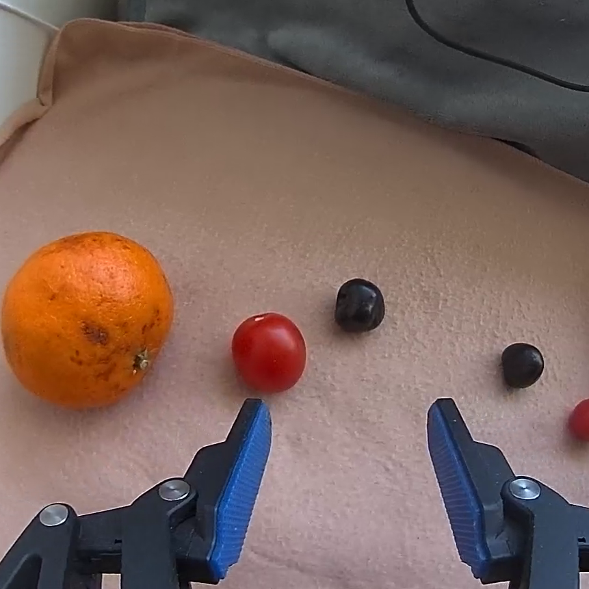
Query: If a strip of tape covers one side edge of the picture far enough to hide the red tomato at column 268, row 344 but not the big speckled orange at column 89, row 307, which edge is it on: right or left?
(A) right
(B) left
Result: (A)
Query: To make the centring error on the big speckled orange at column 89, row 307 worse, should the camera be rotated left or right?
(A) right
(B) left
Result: (A)
